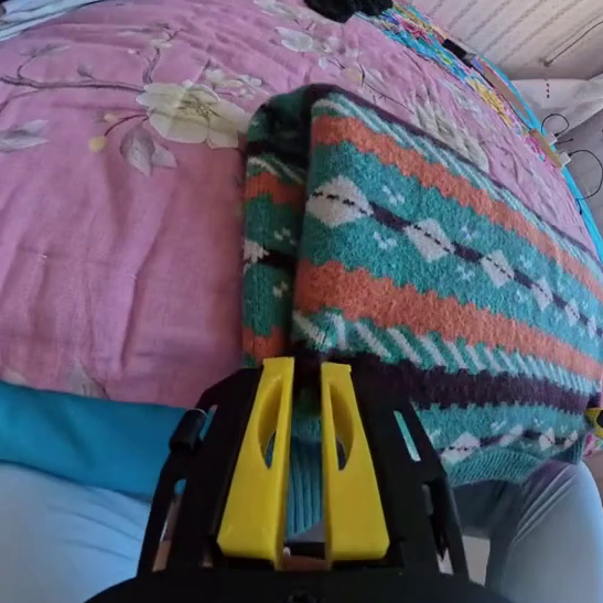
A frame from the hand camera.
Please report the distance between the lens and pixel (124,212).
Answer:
Somewhere near 175 millimetres.
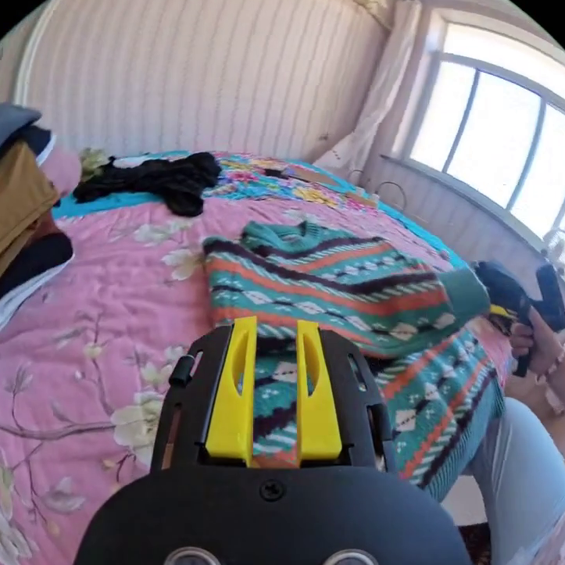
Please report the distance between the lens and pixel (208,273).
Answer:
Somewhere near 341 millimetres.
